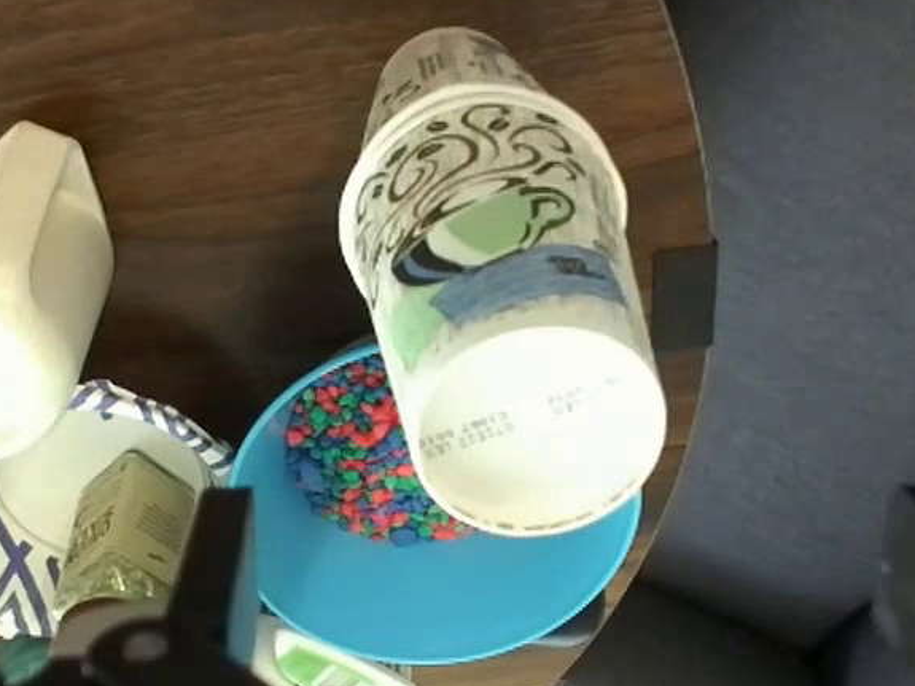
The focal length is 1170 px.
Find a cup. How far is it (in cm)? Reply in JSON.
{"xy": [484, 204], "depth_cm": 30.1}
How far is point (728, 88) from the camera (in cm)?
119.9
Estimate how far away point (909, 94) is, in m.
1.167
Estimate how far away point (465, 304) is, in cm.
27.6
